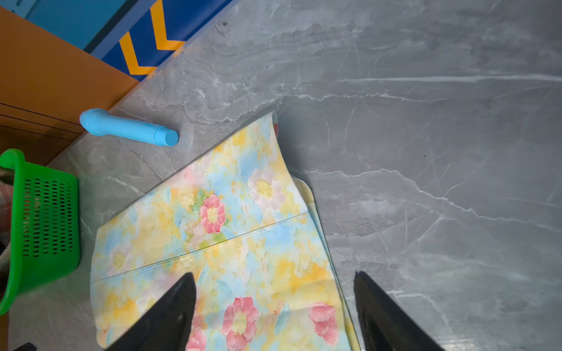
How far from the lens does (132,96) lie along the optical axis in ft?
1.30

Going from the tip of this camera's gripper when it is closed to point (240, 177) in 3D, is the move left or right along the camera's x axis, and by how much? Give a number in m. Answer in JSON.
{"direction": "left", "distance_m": 0.042}

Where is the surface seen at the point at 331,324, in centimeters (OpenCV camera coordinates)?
(5.7, 14.4, 19.6)

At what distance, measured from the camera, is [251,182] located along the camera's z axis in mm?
240

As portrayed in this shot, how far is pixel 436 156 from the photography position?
181 millimetres

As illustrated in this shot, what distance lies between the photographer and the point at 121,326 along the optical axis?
279mm

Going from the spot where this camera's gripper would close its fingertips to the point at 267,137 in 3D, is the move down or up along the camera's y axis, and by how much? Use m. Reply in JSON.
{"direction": "up", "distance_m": 0.084}

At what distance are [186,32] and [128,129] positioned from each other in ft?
0.65

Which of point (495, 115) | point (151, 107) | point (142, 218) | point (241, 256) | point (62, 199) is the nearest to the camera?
point (495, 115)

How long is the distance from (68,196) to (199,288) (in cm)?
36.7

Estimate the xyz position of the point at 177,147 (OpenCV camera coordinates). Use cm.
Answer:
(-16.0, -3.5, 32.5)

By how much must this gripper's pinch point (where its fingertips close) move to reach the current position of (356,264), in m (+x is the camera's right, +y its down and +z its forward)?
(0.083, 0.038, 0.103)

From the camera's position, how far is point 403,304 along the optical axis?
0.18m

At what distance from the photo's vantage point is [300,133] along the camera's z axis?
0.789ft

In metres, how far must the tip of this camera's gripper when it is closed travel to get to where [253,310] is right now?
0.17

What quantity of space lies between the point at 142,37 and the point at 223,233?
1.160ft

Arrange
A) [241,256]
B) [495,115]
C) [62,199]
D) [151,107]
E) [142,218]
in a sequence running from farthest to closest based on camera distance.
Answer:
[62,199]
[151,107]
[142,218]
[241,256]
[495,115]

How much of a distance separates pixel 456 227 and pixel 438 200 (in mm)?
24

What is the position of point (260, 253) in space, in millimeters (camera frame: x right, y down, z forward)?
(-16, 95, 241)

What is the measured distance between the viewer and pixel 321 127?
0.754 feet

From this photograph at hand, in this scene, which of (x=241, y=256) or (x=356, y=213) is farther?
(x=241, y=256)

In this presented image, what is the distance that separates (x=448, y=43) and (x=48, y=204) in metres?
0.64

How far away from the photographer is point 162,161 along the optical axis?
1.102 ft

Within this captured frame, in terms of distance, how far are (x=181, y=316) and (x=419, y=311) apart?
7.80 inches

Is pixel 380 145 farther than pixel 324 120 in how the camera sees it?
No

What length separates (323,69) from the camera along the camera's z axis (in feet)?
0.78

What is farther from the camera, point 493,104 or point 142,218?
point 142,218
